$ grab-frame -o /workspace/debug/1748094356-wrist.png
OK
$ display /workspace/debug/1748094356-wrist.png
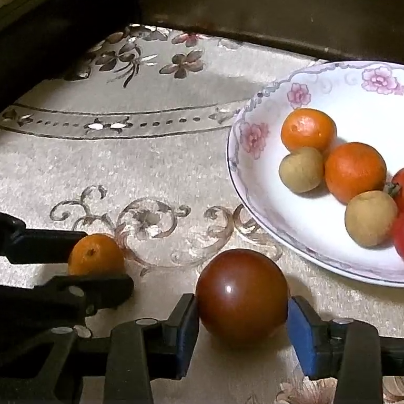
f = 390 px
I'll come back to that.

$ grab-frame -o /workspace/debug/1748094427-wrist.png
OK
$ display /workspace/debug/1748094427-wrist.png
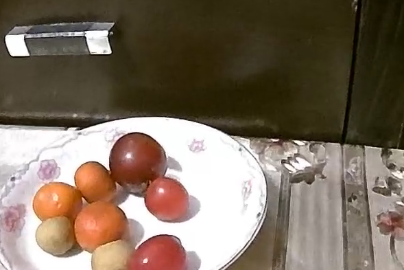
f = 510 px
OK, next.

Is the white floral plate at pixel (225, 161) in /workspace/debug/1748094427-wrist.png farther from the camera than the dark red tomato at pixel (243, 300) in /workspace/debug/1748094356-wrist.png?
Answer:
Yes
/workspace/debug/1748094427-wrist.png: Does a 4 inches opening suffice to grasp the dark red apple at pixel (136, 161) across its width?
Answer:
Yes
